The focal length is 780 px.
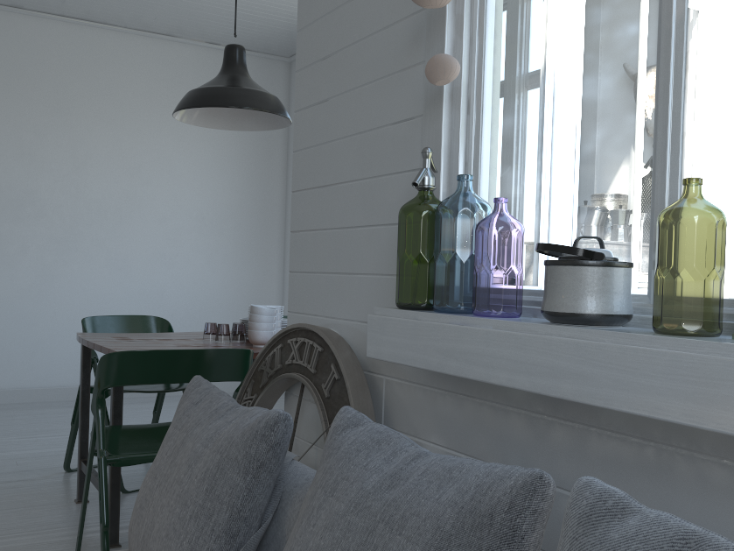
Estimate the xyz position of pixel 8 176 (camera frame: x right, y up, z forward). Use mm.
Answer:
(-3333, 918, 7158)

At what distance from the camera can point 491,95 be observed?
2.01 metres

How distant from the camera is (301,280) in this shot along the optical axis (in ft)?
9.15

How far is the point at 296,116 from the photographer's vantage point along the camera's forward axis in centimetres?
287

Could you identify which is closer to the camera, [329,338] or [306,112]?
[329,338]

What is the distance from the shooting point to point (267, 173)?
848cm

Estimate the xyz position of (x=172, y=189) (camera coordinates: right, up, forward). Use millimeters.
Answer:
(-1997, 881, 7948)

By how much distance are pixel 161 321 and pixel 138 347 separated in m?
1.53

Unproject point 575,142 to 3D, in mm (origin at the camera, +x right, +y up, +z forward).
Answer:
(466, 298, 1751)

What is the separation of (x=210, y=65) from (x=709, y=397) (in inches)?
301

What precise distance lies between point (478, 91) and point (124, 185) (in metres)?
6.29

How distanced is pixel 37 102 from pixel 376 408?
621cm

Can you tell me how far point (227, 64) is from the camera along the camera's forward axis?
4.20 m

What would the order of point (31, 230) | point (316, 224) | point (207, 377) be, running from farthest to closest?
point (31, 230)
point (207, 377)
point (316, 224)

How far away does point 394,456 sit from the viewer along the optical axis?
4.76 feet

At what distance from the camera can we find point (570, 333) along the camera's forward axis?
144 cm

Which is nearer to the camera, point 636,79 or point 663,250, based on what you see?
point 636,79

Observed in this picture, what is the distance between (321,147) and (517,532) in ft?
5.88

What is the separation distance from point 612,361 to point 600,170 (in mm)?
513

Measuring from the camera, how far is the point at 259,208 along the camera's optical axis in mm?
8435

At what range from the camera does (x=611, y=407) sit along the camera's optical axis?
1338 mm

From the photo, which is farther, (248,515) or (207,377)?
(207,377)

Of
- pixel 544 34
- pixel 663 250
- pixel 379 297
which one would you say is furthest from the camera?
pixel 663 250
